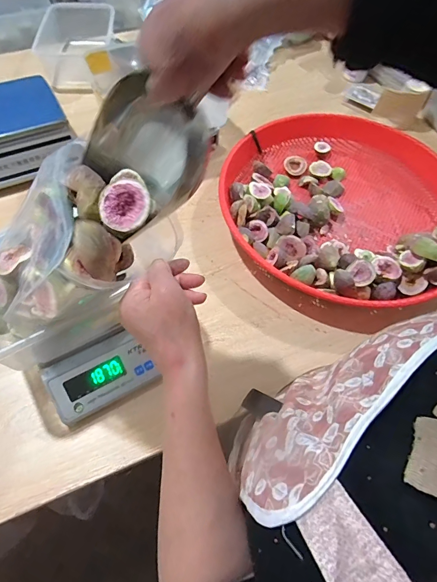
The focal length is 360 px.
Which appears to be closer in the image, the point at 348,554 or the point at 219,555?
the point at 348,554

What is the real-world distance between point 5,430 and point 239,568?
0.43 metres

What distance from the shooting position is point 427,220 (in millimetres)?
794

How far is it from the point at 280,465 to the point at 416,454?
0.269ft

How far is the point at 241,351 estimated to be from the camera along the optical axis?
62.4 cm

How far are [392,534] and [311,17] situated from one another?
275 mm

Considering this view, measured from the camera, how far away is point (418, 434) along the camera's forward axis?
195 millimetres

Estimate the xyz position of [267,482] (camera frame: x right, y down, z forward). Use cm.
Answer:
(3.1, 12.2, 23.4)

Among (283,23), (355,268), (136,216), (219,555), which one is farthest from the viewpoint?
(355,268)

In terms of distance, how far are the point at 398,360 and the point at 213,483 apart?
17.0cm

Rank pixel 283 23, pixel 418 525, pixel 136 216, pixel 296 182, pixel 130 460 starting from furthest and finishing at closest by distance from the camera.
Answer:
1. pixel 296 182
2. pixel 130 460
3. pixel 136 216
4. pixel 283 23
5. pixel 418 525

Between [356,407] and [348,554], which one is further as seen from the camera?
[356,407]

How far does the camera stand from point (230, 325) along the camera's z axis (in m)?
0.64

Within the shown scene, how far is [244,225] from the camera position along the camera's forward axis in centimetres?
71.7

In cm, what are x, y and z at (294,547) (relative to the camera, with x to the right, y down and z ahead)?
(3.9, 13.3, 19.1)

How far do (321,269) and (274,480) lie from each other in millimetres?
491

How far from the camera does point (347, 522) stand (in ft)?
0.59

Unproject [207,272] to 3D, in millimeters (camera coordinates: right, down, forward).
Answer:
(-23, -36, 693)

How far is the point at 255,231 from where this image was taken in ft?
2.37

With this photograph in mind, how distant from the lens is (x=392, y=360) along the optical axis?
24.0 cm

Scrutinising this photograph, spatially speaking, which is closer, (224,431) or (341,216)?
(224,431)

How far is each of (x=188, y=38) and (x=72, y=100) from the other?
88.0 cm

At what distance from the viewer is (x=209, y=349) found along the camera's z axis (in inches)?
24.30
